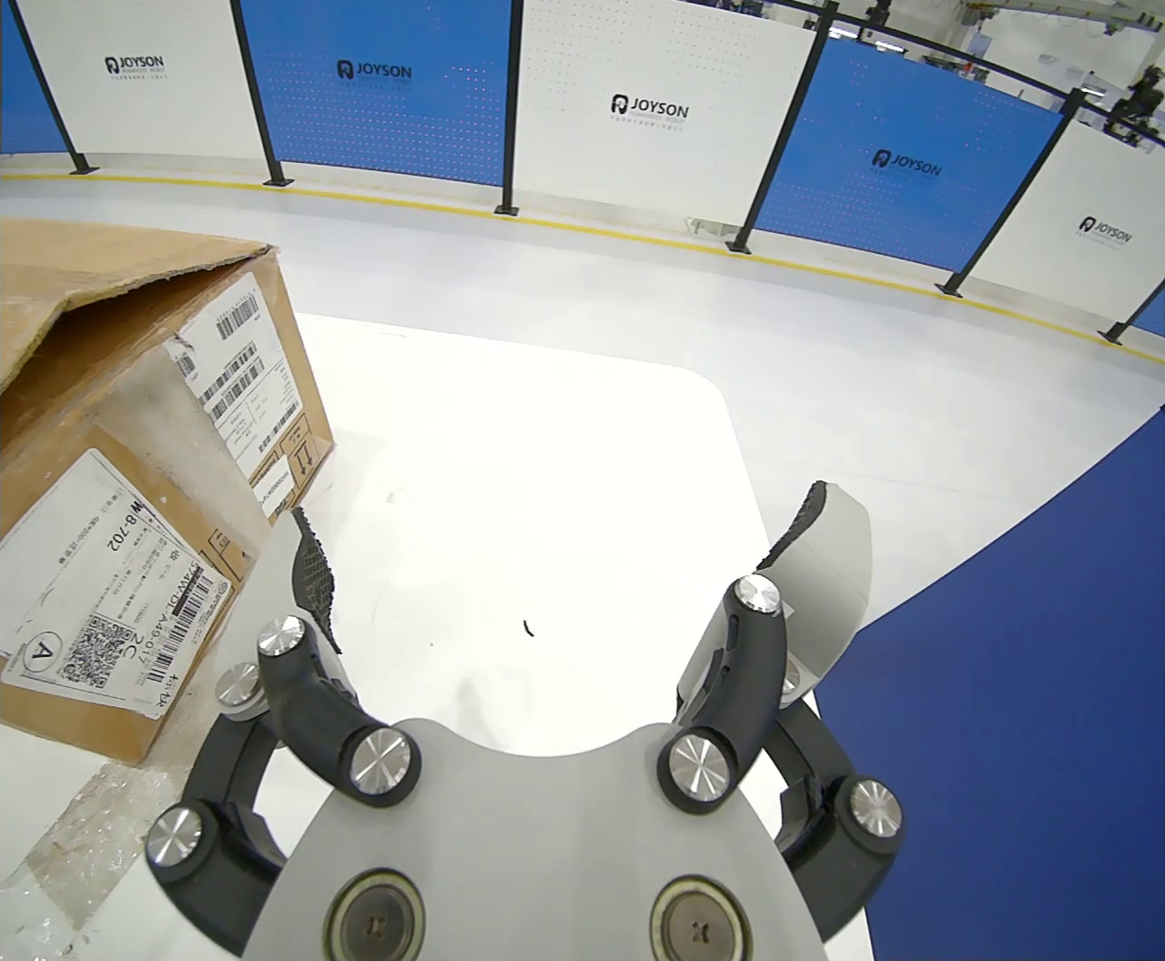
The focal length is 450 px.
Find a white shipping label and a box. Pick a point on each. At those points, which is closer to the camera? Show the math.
White shipping label: pixel (228, 355), depth: about 23.9 cm
Box: pixel (164, 421), depth: about 20.5 cm
Depths: 20.5 < 23.9
Closer: box
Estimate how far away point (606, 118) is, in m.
2.263
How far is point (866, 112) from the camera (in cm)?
207.4
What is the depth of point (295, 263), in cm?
199.8
